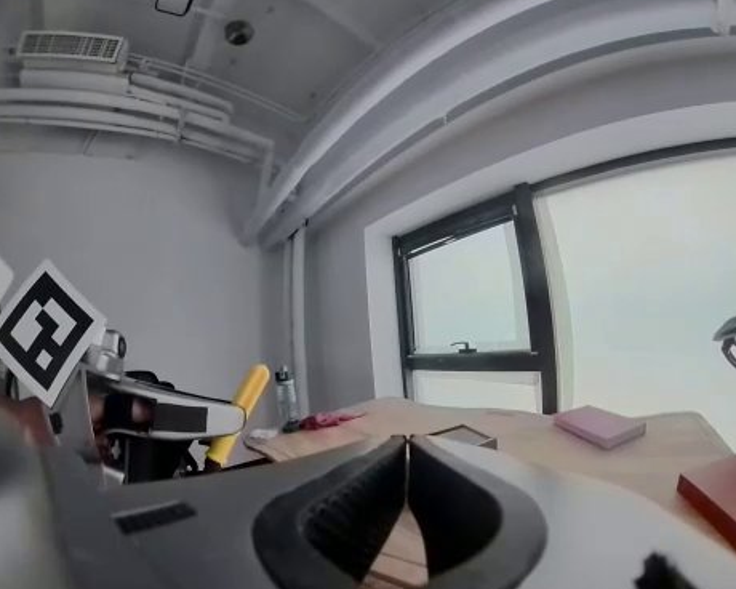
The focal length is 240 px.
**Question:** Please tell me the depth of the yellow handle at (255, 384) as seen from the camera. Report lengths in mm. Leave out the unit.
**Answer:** 204

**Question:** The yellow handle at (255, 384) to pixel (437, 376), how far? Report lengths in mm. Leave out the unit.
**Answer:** 1424

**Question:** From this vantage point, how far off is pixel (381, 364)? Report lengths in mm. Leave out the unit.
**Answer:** 1461

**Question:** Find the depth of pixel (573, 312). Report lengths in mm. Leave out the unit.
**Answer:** 882

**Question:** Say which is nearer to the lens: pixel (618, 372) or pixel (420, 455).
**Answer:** pixel (420, 455)

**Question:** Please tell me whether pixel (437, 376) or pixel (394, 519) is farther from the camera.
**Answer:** pixel (437, 376)

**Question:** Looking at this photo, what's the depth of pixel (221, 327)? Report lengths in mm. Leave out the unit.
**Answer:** 1895

